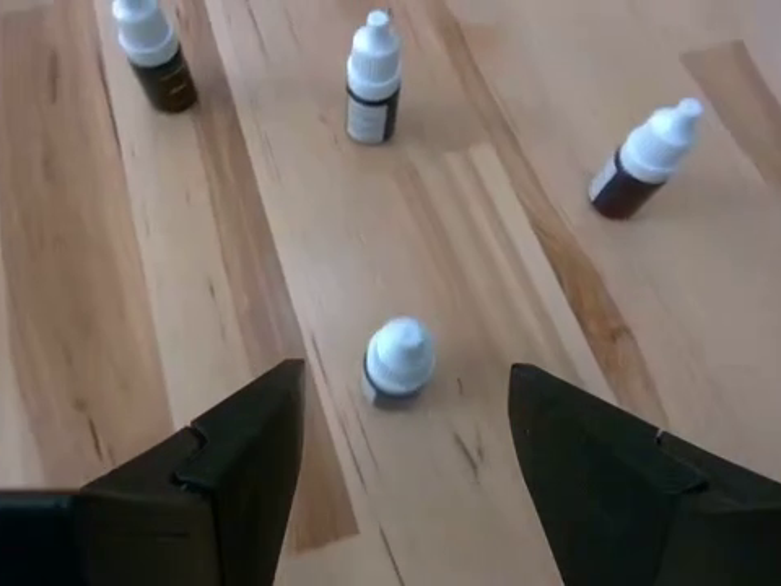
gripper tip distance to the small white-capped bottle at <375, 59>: 10.4 cm
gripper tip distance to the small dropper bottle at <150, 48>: 14.3 cm
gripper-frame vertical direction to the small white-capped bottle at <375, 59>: up
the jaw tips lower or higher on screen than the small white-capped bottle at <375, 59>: lower
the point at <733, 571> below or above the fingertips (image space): below
